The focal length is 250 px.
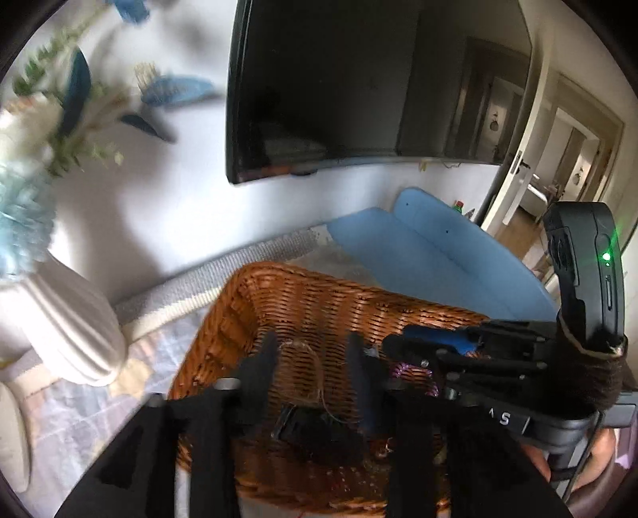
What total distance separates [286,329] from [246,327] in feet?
0.142

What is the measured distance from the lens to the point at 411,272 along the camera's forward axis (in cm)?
35.7

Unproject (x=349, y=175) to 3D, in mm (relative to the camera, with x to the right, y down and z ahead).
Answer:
(59, -156, 373)

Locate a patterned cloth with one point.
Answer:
[80,410]

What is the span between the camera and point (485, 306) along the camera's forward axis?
1.085 feet

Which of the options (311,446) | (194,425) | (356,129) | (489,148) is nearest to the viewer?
(194,425)

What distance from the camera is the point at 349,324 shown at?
24.0 centimetres

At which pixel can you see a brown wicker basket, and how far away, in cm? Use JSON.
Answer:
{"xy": [319, 302], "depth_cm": 23.7}

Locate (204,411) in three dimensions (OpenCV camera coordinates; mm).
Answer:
(-34, 44, 63)

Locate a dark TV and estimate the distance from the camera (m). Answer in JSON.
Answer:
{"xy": [359, 79], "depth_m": 0.144}

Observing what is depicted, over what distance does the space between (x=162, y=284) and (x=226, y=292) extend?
0.119 meters

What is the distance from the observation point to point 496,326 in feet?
0.478

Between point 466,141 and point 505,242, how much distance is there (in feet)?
8.979

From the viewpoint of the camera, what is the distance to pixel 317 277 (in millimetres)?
229

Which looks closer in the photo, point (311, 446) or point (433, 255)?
point (311, 446)

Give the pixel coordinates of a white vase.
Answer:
(60,318)

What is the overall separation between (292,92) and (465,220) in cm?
36.1

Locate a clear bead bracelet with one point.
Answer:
(300, 369)

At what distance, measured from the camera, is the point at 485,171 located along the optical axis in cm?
92.5

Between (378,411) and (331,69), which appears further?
(331,69)

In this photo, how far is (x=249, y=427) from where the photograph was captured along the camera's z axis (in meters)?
0.064

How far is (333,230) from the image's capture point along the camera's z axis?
397 mm
